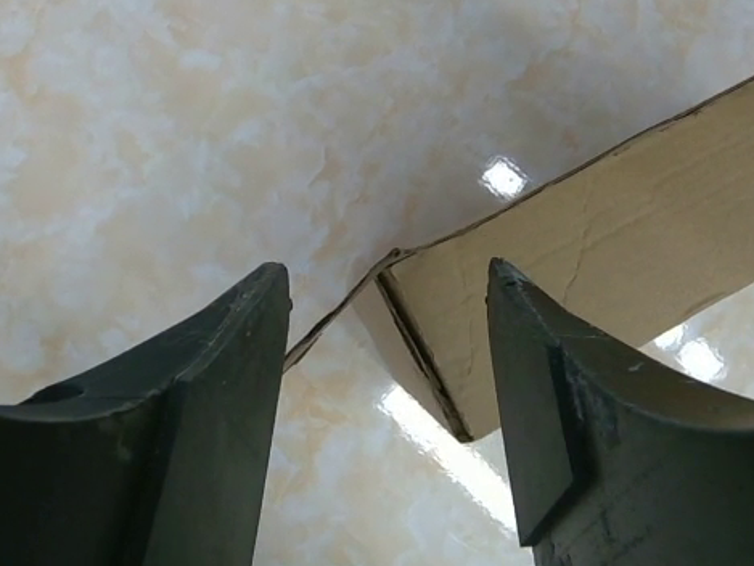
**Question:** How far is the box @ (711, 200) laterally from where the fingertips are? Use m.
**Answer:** Best guess: 0.111 metres to the right.

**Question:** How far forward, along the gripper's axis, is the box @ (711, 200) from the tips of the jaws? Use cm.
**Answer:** Approx. 5.6 centimetres.

